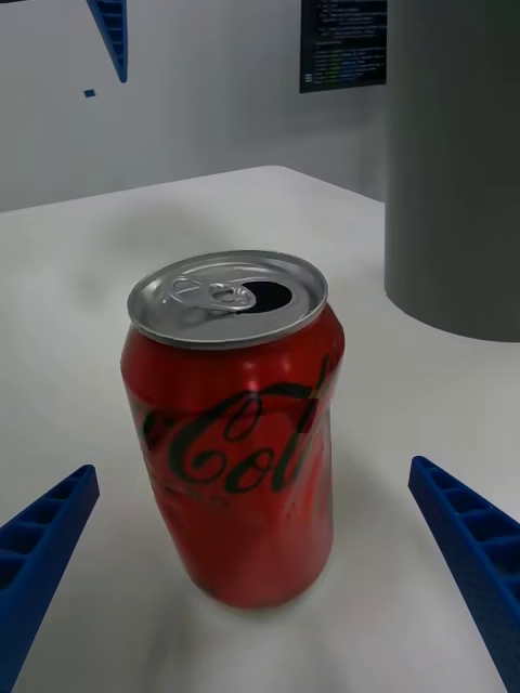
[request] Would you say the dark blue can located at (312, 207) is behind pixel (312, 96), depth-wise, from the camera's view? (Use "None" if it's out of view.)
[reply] None
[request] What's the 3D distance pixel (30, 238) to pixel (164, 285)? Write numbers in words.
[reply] Fifty centimetres.
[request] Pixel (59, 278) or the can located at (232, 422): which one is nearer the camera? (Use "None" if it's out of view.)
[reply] The can located at (232, 422).
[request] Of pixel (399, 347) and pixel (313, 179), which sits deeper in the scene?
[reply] Pixel (313, 179).
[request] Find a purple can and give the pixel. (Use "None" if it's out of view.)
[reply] None
